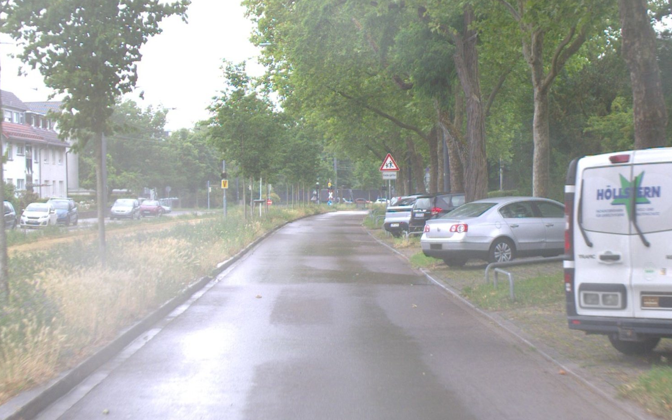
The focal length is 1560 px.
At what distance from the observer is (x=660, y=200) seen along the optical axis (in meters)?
13.7

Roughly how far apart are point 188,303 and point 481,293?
633cm

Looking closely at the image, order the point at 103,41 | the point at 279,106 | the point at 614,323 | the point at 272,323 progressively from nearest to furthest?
the point at 614,323
the point at 272,323
the point at 103,41
the point at 279,106

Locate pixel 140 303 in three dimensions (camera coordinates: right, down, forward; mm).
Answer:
(-2242, 1072, 17828)

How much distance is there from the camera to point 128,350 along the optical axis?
49.3ft

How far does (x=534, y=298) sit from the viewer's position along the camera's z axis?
22113 mm

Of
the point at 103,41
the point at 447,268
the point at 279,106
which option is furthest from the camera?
the point at 279,106

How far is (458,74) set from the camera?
168 ft

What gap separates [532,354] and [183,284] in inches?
309

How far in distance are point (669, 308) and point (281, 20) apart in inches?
1888

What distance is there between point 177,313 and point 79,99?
3790 mm

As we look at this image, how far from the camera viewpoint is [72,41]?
20903mm

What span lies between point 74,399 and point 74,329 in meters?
2.74

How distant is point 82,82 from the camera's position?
20.9 m

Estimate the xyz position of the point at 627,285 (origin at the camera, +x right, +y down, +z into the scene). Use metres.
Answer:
(2.62, 0.67, 13.98)

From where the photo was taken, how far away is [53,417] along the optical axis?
10742 millimetres

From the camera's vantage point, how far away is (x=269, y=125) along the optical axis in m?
64.8

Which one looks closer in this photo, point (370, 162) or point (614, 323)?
point (614, 323)

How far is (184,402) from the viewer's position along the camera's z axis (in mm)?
11632

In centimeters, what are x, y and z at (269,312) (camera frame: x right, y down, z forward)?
(-86, 133, 2035)

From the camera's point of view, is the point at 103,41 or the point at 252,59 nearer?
the point at 103,41

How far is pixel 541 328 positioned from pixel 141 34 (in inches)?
290

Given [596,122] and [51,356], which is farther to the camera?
[596,122]
